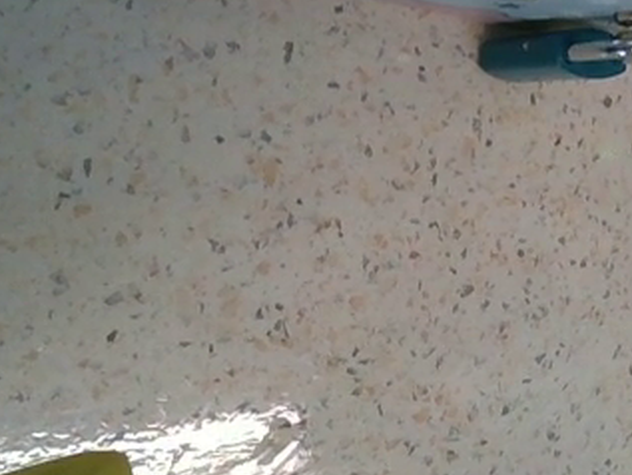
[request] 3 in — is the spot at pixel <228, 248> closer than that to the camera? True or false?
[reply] False.
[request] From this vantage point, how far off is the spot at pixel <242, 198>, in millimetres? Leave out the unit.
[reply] 158
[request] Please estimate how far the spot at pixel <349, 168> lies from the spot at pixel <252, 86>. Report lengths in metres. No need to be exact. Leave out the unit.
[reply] 0.03
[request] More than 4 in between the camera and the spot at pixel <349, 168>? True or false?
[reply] True.
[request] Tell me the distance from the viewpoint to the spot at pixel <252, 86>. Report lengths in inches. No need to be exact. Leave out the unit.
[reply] 6
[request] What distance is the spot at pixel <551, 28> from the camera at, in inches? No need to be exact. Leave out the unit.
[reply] 7
